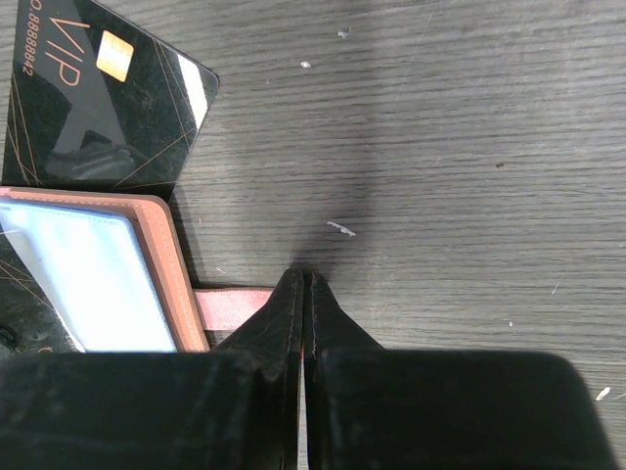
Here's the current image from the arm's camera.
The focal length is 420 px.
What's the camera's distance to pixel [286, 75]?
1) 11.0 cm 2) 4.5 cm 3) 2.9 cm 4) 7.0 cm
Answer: 1
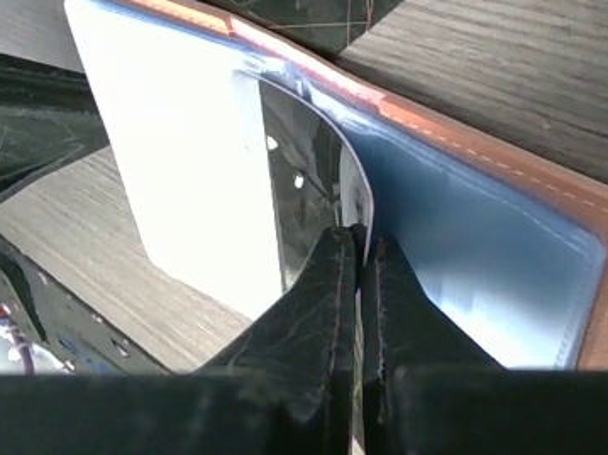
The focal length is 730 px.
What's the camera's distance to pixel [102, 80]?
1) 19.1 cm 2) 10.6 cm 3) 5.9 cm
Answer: 1
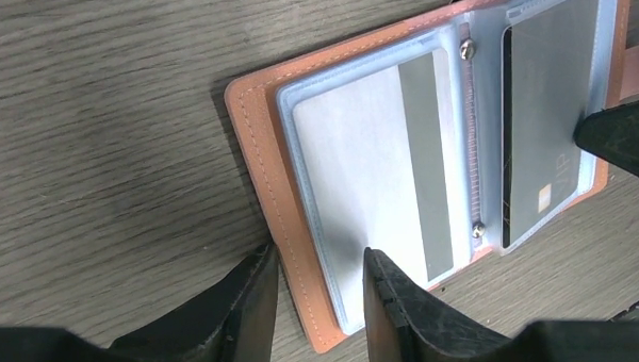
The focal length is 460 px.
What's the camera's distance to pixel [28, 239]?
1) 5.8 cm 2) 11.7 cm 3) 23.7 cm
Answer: 2
